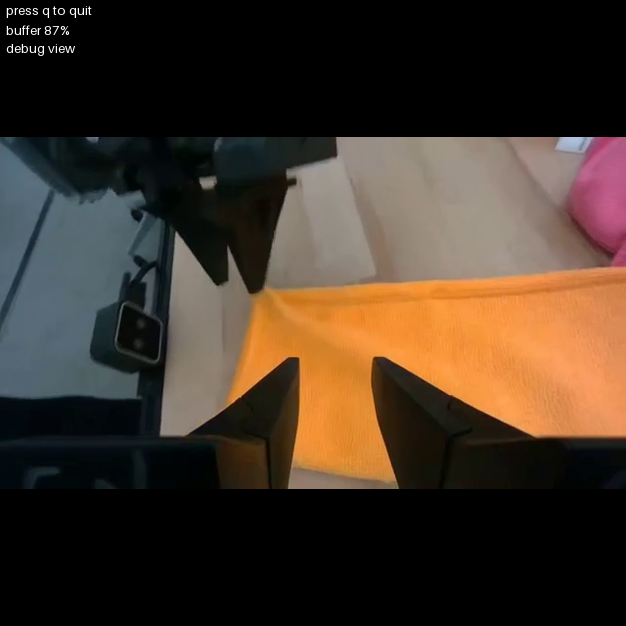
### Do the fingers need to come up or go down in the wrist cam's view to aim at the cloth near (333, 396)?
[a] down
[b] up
a

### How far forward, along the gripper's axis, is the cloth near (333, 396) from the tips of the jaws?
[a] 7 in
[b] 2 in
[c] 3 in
c

